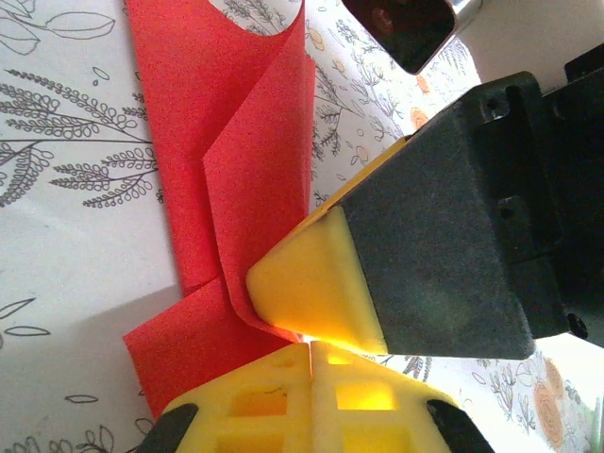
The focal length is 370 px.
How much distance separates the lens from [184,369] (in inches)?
3.50

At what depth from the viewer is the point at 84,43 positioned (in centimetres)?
10.2

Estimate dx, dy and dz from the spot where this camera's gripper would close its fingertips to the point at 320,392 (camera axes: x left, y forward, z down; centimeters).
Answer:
(-0.1, -2.7, -0.4)

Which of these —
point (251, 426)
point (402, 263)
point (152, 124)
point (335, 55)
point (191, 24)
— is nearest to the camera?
point (251, 426)

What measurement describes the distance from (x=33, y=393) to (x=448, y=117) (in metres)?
0.10

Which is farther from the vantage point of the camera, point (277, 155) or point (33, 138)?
point (277, 155)

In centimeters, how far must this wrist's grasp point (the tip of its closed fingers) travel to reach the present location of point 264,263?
2.8

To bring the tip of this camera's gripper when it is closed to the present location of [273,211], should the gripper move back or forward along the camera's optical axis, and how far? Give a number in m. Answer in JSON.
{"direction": "forward", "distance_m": 0.029}

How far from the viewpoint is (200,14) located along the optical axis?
0.13m

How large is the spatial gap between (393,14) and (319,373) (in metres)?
0.11

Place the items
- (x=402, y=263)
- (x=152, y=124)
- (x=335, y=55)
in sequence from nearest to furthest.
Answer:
(x=402, y=263) → (x=152, y=124) → (x=335, y=55)

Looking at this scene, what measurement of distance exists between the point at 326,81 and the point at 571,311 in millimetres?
146

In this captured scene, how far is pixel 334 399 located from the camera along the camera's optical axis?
0.214 ft

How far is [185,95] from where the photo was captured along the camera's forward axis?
0.12 m

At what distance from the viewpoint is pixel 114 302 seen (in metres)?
0.08

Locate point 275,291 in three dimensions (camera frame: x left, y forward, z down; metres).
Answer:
(0.008, 0.096, 0.017)

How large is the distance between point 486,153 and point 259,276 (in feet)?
0.21

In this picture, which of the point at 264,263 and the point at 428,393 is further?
the point at 264,263

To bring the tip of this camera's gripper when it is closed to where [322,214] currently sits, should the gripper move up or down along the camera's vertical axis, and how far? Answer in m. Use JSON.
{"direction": "up", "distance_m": 0.037}

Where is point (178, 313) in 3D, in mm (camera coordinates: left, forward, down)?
(32, 93, 22)

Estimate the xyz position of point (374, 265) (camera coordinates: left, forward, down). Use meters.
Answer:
(-0.015, 0.081, 0.008)

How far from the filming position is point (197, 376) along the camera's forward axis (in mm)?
90

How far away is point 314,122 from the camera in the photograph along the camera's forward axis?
16.7cm

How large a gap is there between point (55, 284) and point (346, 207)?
65 mm

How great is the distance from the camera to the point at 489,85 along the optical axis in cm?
8.4

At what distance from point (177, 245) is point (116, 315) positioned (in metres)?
0.02
